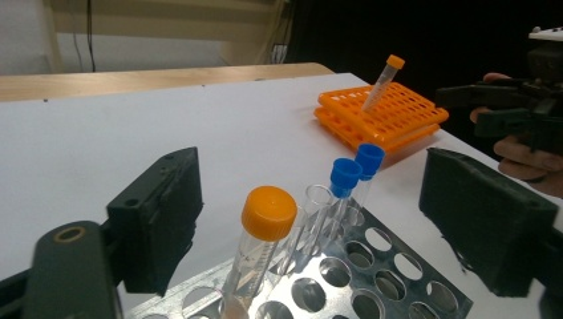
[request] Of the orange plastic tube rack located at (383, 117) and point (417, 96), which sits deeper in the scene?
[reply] point (417, 96)
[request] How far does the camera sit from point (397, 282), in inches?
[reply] 6.7 in
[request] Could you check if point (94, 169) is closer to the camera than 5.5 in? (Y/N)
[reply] N
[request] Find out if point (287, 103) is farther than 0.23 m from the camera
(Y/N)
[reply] Y
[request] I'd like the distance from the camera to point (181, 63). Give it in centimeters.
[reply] 195.2 cm
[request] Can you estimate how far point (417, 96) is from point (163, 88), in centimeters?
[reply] 45.0 cm
